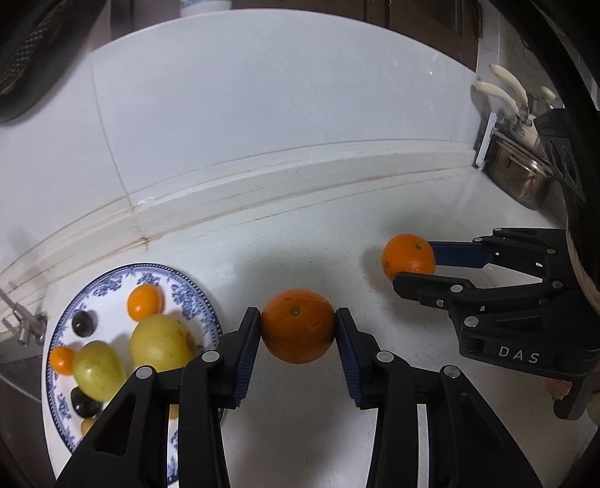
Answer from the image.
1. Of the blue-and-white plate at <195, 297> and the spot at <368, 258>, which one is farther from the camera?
spot at <368, 258>
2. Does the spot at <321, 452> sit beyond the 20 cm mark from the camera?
No
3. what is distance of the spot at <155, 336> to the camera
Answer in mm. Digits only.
121
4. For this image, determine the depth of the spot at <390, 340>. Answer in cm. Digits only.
16.7
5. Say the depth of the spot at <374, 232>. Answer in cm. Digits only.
25.7
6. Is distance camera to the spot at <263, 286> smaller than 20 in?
Yes
